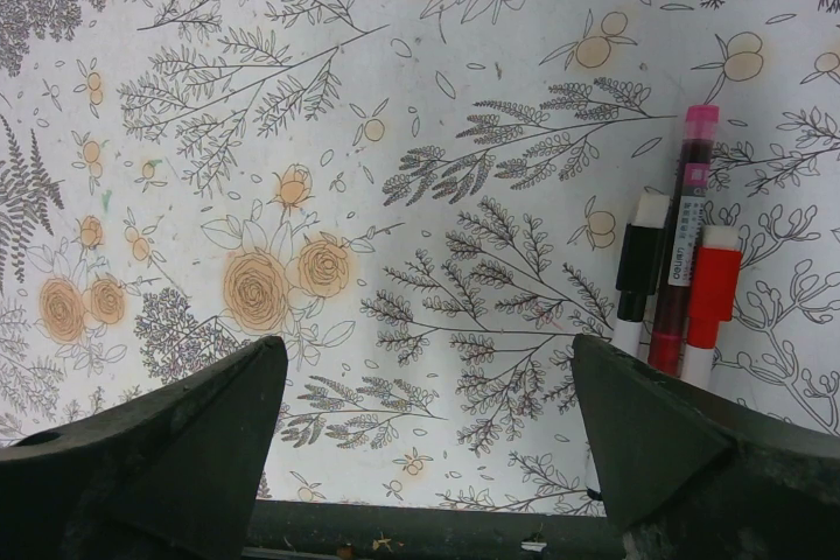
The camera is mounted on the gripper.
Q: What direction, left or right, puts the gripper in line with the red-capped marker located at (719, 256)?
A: Right!
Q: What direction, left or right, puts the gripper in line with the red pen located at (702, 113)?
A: Right!
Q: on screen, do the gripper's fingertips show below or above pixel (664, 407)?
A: In the picture, the gripper's fingertips are above pixel (664, 407).
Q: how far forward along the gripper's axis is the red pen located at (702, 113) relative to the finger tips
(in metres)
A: Approximately 0.064 metres.
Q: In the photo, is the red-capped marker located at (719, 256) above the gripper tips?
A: Yes.
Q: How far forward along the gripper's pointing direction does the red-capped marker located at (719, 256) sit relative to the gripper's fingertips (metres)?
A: I'd say 0.028 metres.
